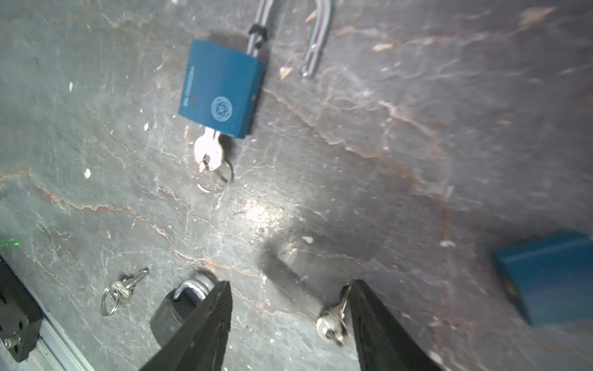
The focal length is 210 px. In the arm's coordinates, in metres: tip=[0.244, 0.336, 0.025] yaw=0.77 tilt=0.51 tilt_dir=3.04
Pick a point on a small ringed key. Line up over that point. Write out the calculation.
Small ringed key: pixel (332, 321)
Where the gripper would land: (298, 279)
Offset right in the image: about 0.018 m
Offset up in the image: about -0.017 m
Image right, in the arm's axes = (cos(yaw), sin(yaw)) = (cos(0.77), sin(0.77)) = (0.718, 0.696)
Image up, in the arm's axes = (-sin(yaw), cos(yaw)) = (-0.696, 0.718)
Move = offset right * image right + offset up * image up = 0.018 * (0.718, 0.696) + (-0.017) * (-0.696, 0.718) = (0.025, 0.000) m
New position = tip + move = (0.244, 0.336) + (0.025, 0.000) = (0.269, 0.336) m
Distance to move = sqrt(0.025^2 + 0.000^2) = 0.025 m
Lined up already (within 0.02 m)? 0.025 >= 0.02, so no
